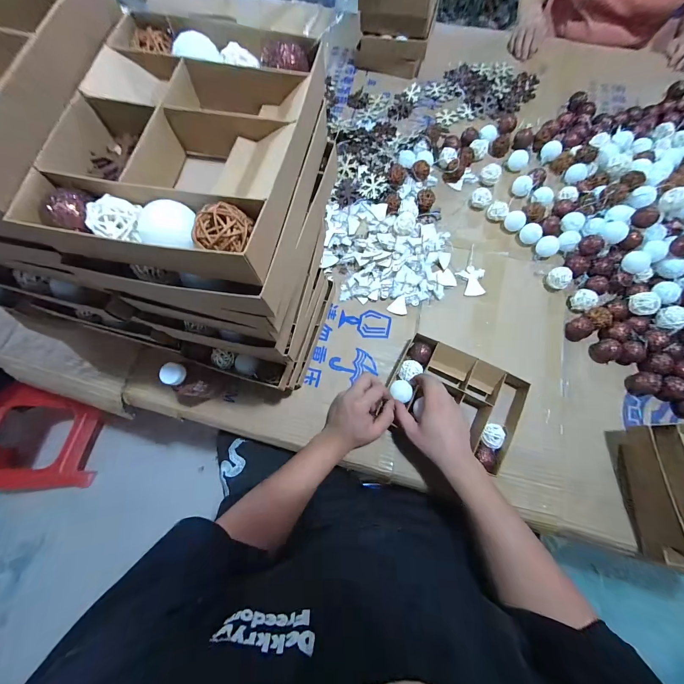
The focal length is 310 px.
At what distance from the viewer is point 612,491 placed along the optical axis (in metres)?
0.486

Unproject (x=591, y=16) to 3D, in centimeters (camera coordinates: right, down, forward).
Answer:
(70.8, -92.3, 87.7)

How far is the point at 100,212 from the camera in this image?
200mm

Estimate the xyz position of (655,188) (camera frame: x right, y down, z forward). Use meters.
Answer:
(0.592, -0.291, 0.584)

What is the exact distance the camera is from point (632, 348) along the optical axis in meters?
0.542

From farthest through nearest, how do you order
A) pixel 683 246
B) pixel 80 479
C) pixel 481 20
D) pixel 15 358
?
1. pixel 481 20
2. pixel 80 479
3. pixel 15 358
4. pixel 683 246

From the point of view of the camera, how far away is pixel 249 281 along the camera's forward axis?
0.215 m

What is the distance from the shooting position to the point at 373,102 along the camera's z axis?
781 millimetres

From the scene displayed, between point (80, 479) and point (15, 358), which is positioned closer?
point (15, 358)

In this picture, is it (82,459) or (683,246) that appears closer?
(683,246)

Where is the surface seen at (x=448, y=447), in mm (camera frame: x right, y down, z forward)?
(152, 150, 441)

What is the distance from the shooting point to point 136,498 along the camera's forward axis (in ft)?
3.817

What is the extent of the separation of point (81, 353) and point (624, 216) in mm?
1047

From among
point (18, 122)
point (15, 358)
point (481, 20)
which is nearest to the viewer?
point (18, 122)

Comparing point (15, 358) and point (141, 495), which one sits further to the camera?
point (141, 495)

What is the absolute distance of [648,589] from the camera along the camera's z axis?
1137 millimetres

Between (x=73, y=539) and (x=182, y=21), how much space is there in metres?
1.570

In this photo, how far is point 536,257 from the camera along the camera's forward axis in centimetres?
62.4

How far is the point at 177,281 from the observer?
0.245 m

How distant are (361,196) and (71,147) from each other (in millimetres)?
520

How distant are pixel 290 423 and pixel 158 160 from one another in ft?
1.463

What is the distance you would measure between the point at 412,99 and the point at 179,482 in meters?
1.461

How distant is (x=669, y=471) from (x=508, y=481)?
8.18 inches
